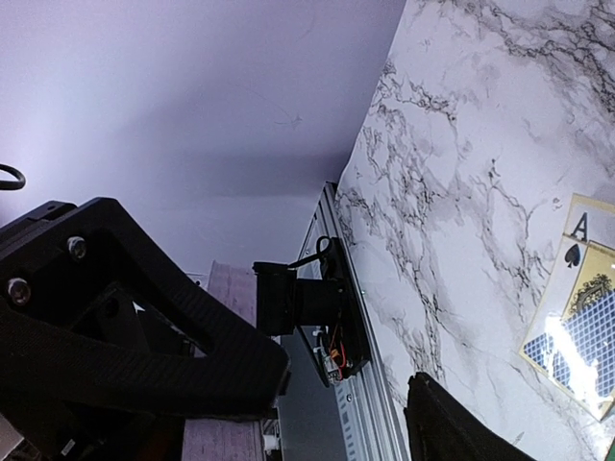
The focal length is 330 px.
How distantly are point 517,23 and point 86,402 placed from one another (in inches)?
11.79

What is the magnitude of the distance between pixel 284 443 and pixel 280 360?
720 mm

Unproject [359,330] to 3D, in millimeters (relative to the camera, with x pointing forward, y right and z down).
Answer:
(370, 70, 120)

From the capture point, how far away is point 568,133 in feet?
0.47

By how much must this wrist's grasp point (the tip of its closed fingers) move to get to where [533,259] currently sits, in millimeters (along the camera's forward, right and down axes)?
(71, 139, -33)

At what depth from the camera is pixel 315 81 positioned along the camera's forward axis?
17.50 inches

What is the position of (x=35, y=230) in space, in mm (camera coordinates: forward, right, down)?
(74, -76, 1)

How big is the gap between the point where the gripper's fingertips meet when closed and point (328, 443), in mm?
415

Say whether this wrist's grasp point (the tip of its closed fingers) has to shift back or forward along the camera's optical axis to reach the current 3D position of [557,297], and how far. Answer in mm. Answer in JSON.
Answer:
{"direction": "forward", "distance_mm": 33}

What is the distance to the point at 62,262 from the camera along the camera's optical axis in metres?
0.07

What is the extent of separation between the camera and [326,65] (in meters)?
0.43

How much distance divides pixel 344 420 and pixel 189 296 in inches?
15.39

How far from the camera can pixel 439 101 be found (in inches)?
10.72

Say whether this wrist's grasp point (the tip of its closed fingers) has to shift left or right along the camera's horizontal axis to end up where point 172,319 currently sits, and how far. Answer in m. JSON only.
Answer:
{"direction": "left", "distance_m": 0.032}

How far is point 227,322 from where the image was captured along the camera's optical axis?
6.9 cm

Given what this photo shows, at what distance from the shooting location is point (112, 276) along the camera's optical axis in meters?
0.09

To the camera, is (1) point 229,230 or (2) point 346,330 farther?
(1) point 229,230

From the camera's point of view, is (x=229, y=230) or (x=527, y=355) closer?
(x=527, y=355)

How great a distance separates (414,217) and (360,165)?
156mm

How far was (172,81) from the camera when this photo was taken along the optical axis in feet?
1.38

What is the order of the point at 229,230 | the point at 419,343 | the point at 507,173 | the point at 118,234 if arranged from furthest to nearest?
the point at 229,230 → the point at 419,343 → the point at 507,173 → the point at 118,234

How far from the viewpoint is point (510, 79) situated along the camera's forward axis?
0.19 meters

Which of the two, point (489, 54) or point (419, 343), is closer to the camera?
point (489, 54)

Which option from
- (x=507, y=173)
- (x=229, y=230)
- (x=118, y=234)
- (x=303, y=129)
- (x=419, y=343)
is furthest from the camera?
(x=229, y=230)

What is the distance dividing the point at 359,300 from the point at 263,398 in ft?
1.17

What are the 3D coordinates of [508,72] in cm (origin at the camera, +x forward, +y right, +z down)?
(18.7, 15.1, -11.2)

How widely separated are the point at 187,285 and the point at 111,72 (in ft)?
1.53
